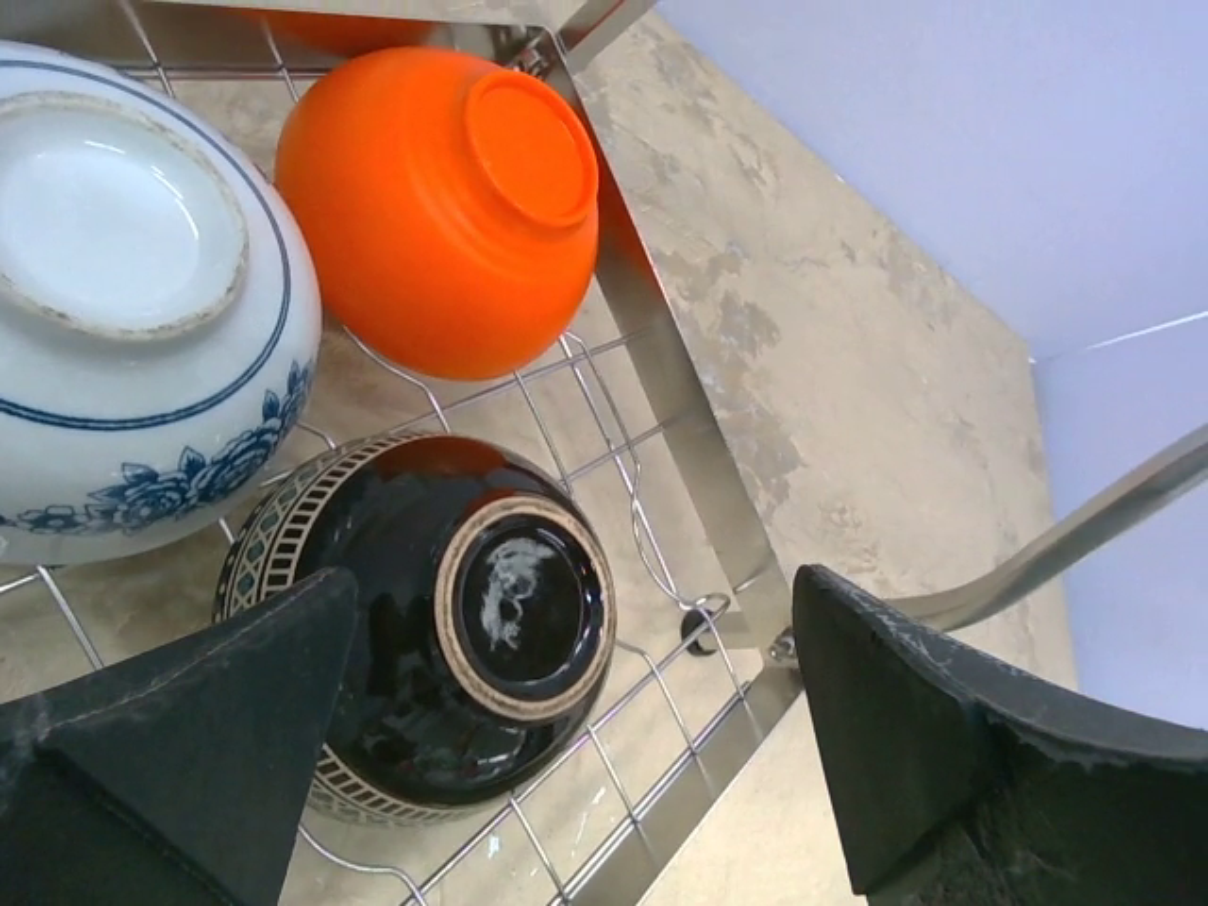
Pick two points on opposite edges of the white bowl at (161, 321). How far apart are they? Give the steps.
Real size ≈ 10.0 cm
Edges: (160, 95), (160, 544)
Apparent size = 544 − 95 = 449 px
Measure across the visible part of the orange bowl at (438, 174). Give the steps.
Real size ≈ 9.7 cm
Edges: (436, 50), (436, 376)
Apparent size = 376 − 50 = 326 px
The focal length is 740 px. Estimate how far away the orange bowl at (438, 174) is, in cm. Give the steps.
Distance = focal length × real size ÷ apparent size = 740 × 9.7 ÷ 326 = 22.0 cm
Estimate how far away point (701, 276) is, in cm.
44.2
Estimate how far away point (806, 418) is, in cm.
49.0
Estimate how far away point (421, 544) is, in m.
0.168
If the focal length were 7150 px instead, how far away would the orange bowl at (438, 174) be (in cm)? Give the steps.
Distance = focal length × real size ÷ apparent size = 7150 × 9.7 ÷ 326 = 212.7 cm
